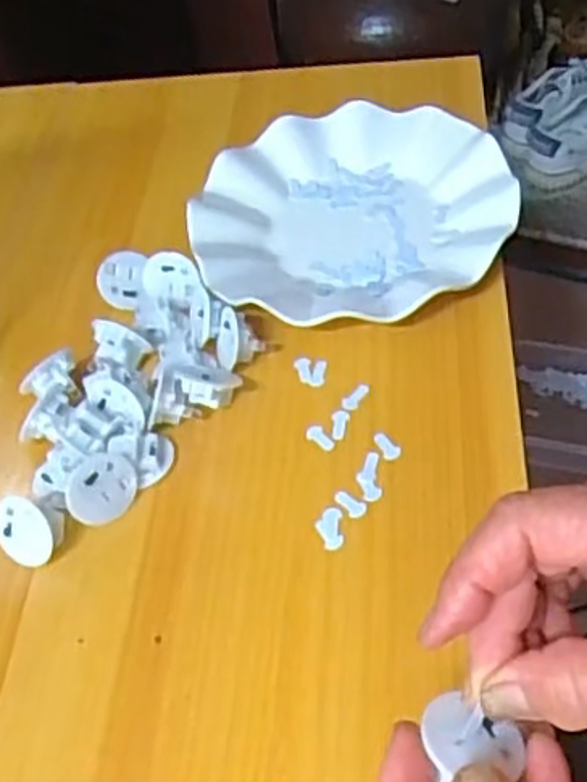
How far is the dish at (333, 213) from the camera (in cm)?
55.2
